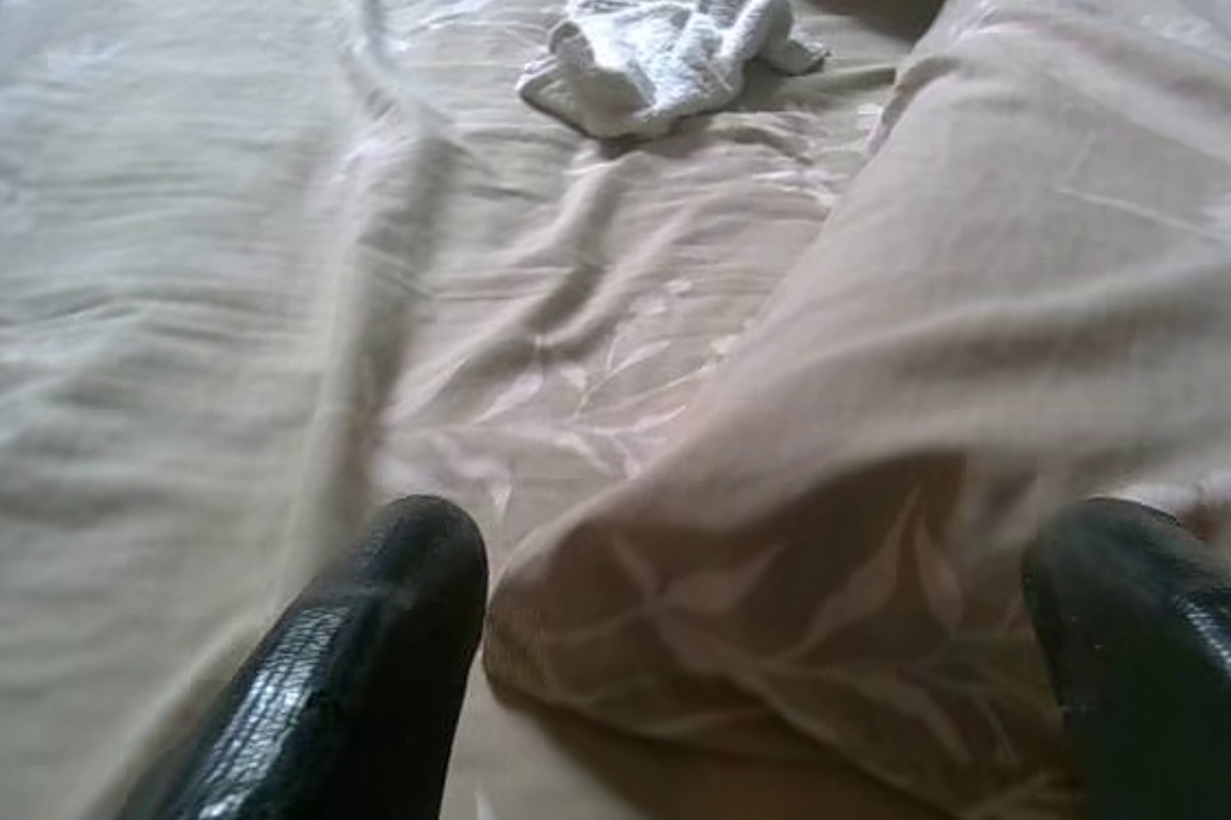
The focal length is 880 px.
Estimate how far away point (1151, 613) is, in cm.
7.7
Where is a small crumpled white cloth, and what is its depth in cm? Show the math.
Location: (654, 44)
Endpoints: (518, 82), (808, 40)
Apparent size = √((808 - 518)² + (82 - 40)²) = 293 px
Actual size ≈ 18.5 cm
Distance = focal length · actual size / apparent size = 880 · 18.5 / 293 = 55.6 cm
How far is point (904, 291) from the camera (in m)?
0.247
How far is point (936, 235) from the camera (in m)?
0.268
